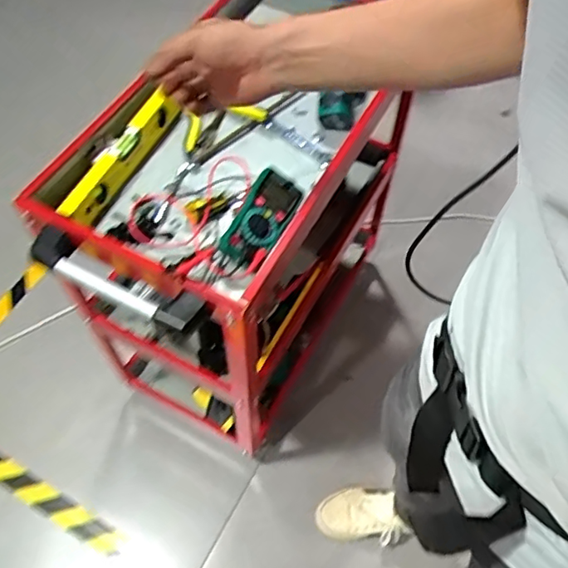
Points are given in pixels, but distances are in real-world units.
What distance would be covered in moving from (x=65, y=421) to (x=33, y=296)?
1.142 feet

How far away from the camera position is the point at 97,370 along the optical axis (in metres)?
1.408

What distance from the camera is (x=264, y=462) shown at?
1.254 meters

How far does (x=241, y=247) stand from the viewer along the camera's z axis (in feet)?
2.343

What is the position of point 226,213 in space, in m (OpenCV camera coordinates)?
(-0.081, -0.099, 0.782)

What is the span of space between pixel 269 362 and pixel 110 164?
1.347 feet

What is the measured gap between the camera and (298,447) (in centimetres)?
127.5

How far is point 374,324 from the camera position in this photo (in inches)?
56.29

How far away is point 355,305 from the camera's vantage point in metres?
1.455

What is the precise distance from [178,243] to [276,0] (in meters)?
0.576

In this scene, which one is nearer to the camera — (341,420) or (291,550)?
(291,550)

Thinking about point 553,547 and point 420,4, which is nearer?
point 553,547

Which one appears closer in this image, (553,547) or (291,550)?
(553,547)

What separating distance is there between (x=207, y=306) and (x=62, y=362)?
88.6 cm

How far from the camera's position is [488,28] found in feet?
1.417

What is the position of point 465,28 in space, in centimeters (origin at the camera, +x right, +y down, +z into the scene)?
(14.5, -20.4, 44.2)

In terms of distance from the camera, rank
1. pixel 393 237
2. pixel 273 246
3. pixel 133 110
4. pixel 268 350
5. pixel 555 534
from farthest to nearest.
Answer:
pixel 393 237, pixel 268 350, pixel 133 110, pixel 273 246, pixel 555 534

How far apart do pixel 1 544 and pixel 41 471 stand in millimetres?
159

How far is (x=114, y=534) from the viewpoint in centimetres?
124.3

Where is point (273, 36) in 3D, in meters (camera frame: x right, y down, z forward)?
(-0.009, -0.216, 0.483)

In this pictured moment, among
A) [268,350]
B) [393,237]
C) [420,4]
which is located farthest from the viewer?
[393,237]

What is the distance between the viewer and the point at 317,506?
1205mm

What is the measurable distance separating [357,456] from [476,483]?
0.880 metres
